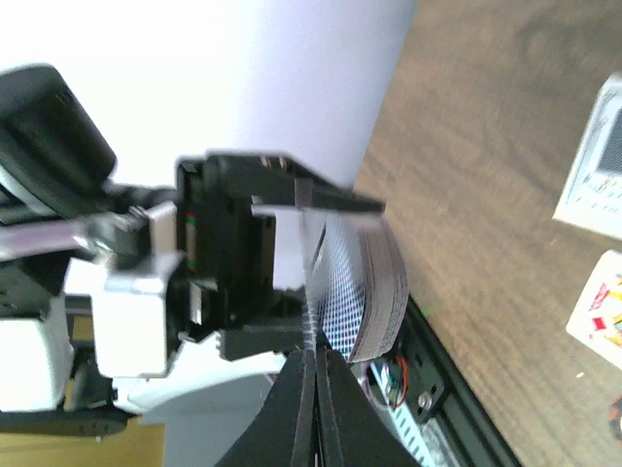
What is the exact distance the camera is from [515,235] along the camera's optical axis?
315mm

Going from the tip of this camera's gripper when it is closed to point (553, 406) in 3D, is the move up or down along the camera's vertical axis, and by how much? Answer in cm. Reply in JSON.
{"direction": "down", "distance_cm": 9.0}

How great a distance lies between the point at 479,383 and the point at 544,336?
0.272 feet

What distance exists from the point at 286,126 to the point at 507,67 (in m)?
0.338

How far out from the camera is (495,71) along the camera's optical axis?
352 millimetres

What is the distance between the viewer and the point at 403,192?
0.481 meters

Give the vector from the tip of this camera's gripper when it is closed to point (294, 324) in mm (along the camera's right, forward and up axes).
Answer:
(-9, 106, -14)

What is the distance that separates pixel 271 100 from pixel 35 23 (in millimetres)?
302

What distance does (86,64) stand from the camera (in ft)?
1.604

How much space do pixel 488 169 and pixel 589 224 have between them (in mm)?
123

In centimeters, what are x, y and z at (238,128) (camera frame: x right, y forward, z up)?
(-10.8, 58.3, 16.1)

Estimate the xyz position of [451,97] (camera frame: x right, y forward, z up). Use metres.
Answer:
(0.155, 0.409, 0.147)

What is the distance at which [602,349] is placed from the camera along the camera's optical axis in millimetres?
243

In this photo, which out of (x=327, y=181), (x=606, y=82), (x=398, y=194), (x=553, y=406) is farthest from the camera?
(x=398, y=194)

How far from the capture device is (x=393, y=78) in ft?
1.740

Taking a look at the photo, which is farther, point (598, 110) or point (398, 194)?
point (398, 194)

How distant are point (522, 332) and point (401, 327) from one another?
15.7 cm

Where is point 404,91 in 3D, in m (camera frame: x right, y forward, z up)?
(0.126, 0.497, 0.186)

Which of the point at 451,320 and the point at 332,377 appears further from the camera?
the point at 451,320

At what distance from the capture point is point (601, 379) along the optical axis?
24.3 cm

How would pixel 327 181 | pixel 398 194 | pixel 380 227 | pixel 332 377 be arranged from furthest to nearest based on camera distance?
pixel 398 194, pixel 327 181, pixel 380 227, pixel 332 377

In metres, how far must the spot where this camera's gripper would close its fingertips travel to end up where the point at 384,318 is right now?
0.067

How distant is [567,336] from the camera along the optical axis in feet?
0.874

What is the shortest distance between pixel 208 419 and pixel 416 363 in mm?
2218

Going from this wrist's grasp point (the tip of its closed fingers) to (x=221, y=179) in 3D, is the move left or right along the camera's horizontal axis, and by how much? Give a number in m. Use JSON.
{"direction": "left", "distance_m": 0.043}

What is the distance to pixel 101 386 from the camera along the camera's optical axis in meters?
0.411

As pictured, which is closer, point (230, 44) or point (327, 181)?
point (327, 181)
